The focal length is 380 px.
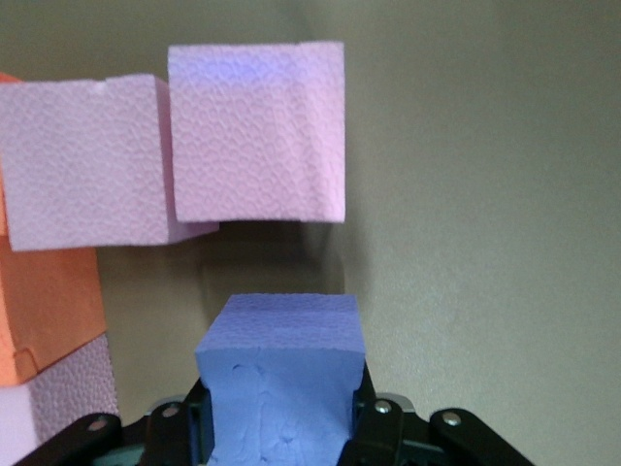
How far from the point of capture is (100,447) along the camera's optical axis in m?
0.099

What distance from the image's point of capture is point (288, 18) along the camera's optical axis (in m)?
0.185

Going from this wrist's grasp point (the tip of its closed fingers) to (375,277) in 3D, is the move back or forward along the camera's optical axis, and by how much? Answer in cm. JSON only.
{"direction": "forward", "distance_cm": 3.1}

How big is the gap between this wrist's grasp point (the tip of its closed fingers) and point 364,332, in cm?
5.2

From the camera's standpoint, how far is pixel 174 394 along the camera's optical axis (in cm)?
20.7

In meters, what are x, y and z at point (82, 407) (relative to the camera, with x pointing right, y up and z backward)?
(-0.111, -0.083, -0.179)

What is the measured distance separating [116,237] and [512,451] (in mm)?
138

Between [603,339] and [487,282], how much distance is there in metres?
0.067

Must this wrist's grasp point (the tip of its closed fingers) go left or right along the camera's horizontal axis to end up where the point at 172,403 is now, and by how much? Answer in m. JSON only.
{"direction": "left", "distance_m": 0.033}

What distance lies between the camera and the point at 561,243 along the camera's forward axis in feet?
0.620

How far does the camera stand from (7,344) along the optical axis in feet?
0.465

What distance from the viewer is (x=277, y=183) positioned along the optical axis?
0.421 ft

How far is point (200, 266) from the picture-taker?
0.199 m

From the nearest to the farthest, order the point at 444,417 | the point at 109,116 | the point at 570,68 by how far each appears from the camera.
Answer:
the point at 444,417
the point at 109,116
the point at 570,68

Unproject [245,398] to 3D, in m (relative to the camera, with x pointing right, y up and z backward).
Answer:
(-0.022, -0.054, -0.122)

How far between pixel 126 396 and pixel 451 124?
0.227m

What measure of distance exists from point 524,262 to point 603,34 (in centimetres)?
11.5

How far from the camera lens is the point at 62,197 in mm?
133

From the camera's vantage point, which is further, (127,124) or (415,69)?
(415,69)

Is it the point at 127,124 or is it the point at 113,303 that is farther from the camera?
the point at 113,303

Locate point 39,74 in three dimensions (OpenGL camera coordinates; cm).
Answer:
(-14.3, 8.4, -19.4)

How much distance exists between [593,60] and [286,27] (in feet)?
0.491

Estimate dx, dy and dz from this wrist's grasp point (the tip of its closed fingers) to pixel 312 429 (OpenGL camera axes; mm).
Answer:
(11, -5, 40)

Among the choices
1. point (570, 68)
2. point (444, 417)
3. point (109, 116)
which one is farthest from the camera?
point (570, 68)

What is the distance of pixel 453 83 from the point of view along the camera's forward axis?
0.184m

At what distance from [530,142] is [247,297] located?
156mm

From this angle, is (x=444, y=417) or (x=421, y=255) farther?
(x=421, y=255)
